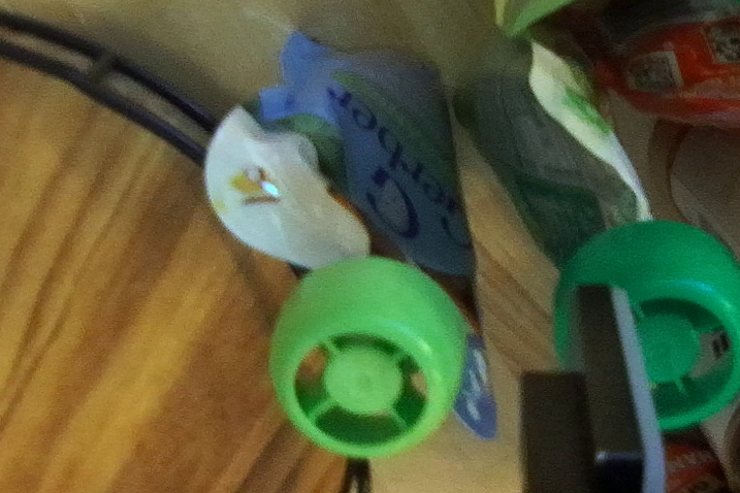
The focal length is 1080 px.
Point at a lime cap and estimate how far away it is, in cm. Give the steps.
Pixel: (367, 347)
Edges: (335, 452), (398, 262)
Size in pixels = sqrt((398 - 335)**2 + (452 - 262)**2) = 200 px
Real size ~ 3.2 cm
Depth = focal length * real size / size in pixels = 1080 * 3.2 / 200 = 17.3 cm
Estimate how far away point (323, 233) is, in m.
0.195
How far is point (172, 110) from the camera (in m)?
0.283
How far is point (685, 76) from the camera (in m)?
0.234
